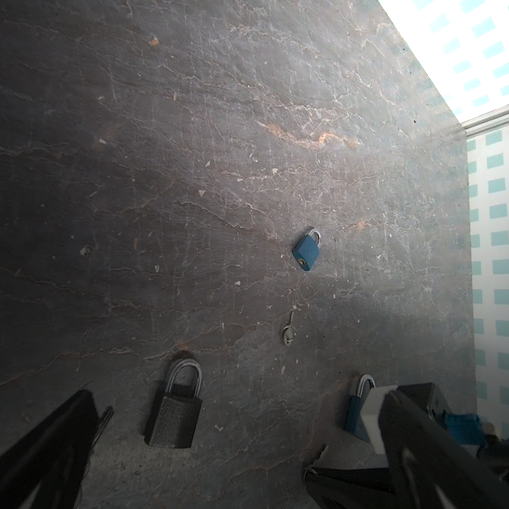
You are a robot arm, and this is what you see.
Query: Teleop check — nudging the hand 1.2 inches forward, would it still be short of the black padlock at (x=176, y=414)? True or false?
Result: true
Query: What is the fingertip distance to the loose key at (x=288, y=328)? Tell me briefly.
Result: It's 7.2 inches.
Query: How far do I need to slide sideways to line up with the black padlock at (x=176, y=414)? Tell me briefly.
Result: For the black padlock at (x=176, y=414): 1.5 inches to the left.
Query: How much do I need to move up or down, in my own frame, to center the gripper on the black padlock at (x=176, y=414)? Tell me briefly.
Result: About 3.4 inches down.
